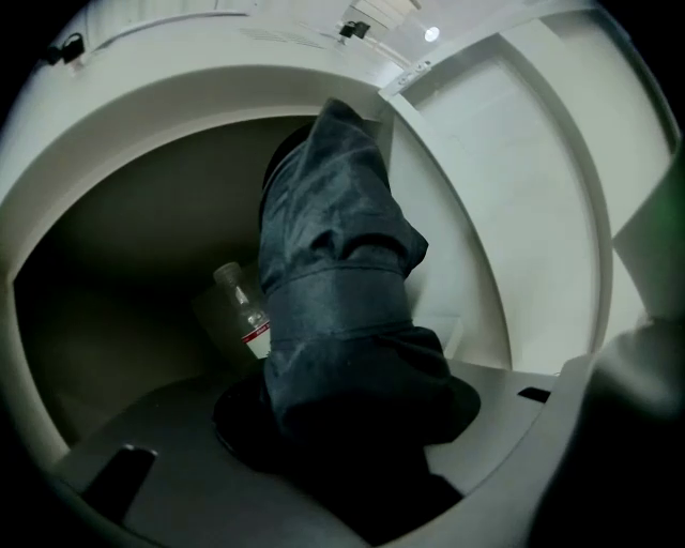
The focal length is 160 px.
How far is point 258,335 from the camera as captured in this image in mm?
176

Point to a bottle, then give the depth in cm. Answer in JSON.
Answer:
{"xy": [248, 320], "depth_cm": 18.1}

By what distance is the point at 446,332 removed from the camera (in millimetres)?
136

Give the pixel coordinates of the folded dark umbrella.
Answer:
[332, 289]

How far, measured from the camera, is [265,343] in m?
0.176
